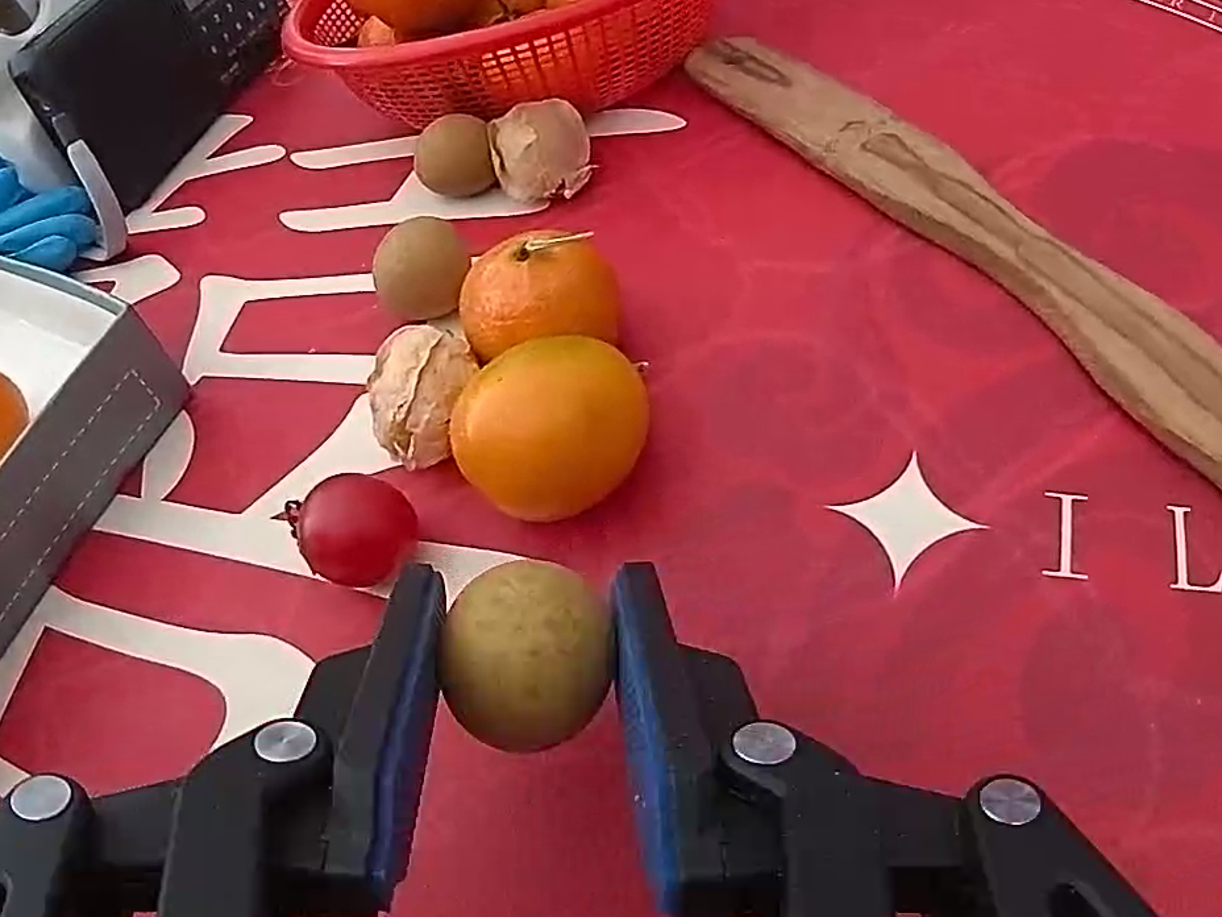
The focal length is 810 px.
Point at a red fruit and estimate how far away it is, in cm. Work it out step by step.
Pixel: (354, 527)
Opposite edges: (305, 561), (406, 498)
Apparent size = √((406 - 305)² + (561 - 498)²) = 119 px
True size ≈ 2.4 cm
Depth = focal length × true size / apparent size = 810 × 2.4 / 119 = 16.3 cm
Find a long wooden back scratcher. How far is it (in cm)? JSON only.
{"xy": [1180, 385], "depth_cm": 12.5}
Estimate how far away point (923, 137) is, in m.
0.193
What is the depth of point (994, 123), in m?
0.202
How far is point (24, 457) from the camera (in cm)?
17.3
